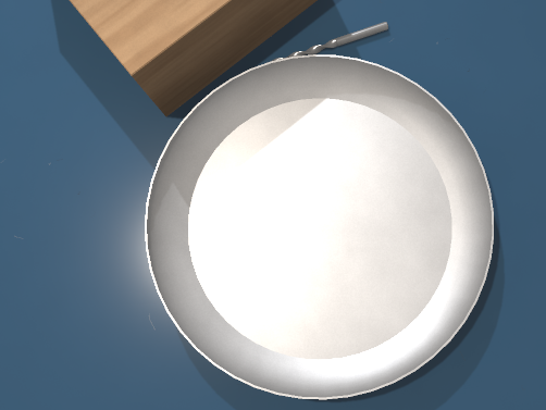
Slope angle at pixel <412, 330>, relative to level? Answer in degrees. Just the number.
28

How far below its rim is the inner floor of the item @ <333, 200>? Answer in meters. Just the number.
0.017

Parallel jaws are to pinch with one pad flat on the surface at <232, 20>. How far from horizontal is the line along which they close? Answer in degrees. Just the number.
0

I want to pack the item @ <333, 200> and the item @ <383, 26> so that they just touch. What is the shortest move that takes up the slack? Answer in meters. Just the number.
0.013

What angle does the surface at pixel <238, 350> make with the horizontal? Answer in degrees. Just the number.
34

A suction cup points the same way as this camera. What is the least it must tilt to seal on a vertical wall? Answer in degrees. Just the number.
77

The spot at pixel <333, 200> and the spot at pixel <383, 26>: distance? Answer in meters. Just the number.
0.106

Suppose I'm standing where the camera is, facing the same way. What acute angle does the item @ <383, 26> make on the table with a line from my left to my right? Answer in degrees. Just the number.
19

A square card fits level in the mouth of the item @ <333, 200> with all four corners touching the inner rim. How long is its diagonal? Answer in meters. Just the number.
0.178

